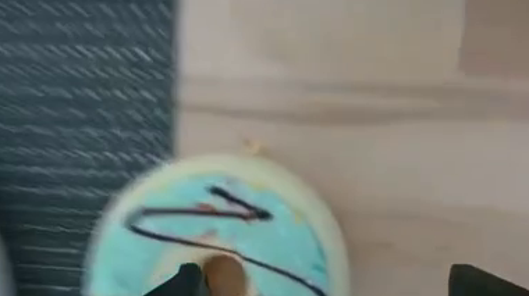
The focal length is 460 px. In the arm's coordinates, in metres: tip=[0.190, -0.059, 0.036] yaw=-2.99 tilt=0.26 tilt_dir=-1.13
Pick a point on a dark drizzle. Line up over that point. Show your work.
Dark drizzle: pixel (251, 213)
Where the gripper would land: (330, 261)
Offset right in the image ~ -0.024 m
Offset up in the image ~ 0.015 m
Image right, in the arm's axes = (cos(yaw), sin(yaw)) = (cos(-2.99), sin(-2.99)) = (-0.989, -0.151)
Image up, in the arm's axes = (-sin(yaw), cos(yaw)) = (0.151, -0.989)
Move = offset right * image right + offset up * image up = -0.024 * (-0.989, -0.151) + 0.015 * (0.151, -0.989) = (0.026, -0.011) m
New position = tip + move = (0.190, -0.059) + (0.026, -0.011) = (0.216, -0.070) m
Length of the move = sqrt(0.026**2 + (-0.011)**2) = 0.028 m
Lined up to begin with (within 0.02 m)? 0.028 >= 0.02, so no
